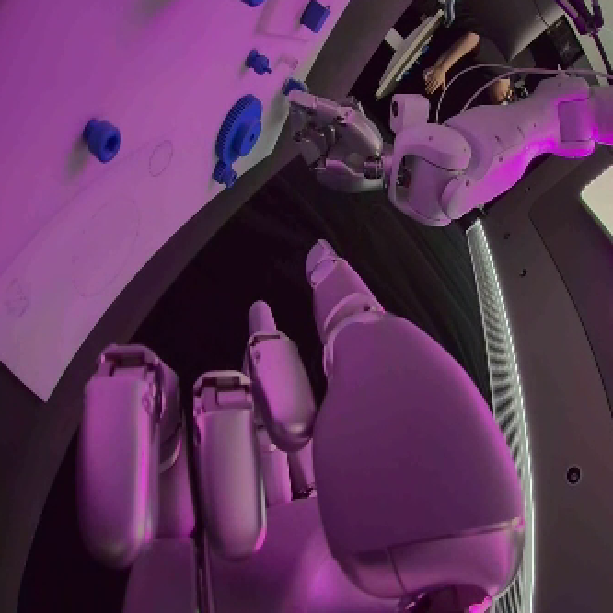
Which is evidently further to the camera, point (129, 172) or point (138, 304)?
point (138, 304)

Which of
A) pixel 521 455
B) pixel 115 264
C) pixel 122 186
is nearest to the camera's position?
pixel 122 186

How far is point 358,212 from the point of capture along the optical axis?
1298mm

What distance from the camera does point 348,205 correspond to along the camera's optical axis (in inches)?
50.17

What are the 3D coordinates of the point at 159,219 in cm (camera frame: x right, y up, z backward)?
(-13.2, 6.5, -20.1)

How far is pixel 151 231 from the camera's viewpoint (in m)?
0.197

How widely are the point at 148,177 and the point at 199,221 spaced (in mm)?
156

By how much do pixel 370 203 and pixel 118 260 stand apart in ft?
4.759

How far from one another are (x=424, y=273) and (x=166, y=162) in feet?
5.138

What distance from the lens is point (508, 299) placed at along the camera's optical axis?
1.668 m

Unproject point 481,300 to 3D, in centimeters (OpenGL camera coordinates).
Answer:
(157.1, 8.6, -190.3)

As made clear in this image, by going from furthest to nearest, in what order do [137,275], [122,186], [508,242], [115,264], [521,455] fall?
[508,242] → [521,455] → [137,275] → [115,264] → [122,186]

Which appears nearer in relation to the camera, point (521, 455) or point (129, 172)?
point (129, 172)

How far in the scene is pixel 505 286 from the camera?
177.0 cm

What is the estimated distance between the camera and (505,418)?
1199mm

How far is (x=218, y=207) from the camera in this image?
0.341 metres

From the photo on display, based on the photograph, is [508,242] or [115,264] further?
[508,242]

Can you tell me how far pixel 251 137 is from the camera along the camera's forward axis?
0.240m

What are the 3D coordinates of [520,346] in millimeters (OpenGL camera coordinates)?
(1554, -186, -1382)

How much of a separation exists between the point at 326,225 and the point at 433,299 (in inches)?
32.12

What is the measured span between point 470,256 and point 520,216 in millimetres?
671

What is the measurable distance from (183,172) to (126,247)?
70mm

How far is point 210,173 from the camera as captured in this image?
0.811ft
